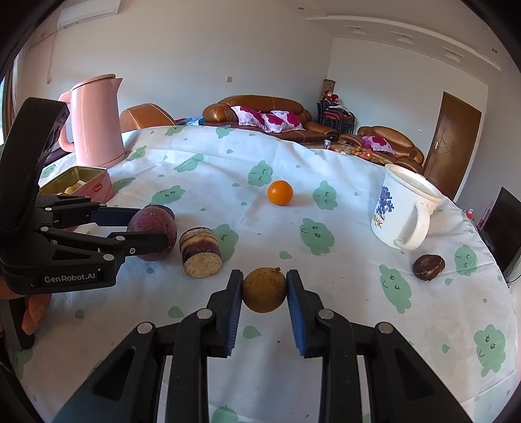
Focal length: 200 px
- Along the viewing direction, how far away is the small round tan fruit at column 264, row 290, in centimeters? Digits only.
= 10
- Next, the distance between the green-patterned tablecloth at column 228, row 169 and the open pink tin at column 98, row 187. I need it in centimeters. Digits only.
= 24
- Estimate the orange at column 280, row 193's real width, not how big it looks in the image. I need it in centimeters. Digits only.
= 4
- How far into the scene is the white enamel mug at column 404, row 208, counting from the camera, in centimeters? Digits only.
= 21
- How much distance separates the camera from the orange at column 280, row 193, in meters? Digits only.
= 0.28
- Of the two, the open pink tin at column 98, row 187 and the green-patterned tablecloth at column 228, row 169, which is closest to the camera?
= open pink tin
